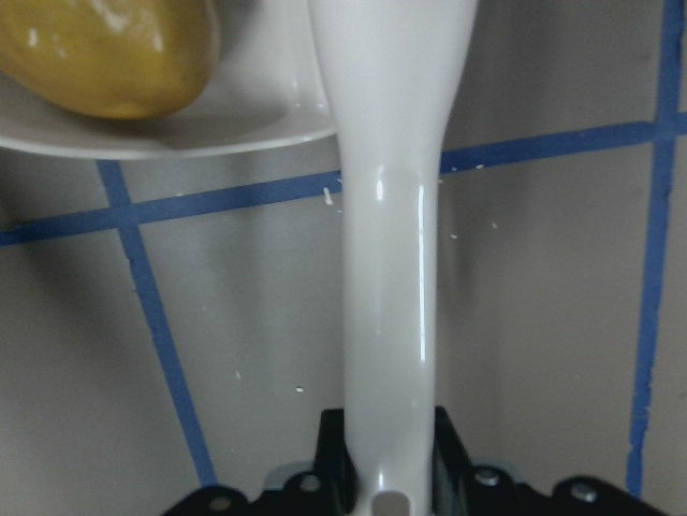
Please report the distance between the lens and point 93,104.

Around 15.9 centimetres.

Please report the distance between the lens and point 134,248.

Around 22.9 centimetres.

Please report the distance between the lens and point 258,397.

Around 25.9 centimetres.

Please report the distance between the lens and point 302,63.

Around 19.7 centimetres.

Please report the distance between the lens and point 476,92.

Around 20.7 centimetres.

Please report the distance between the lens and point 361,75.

Around 11.3 centimetres.

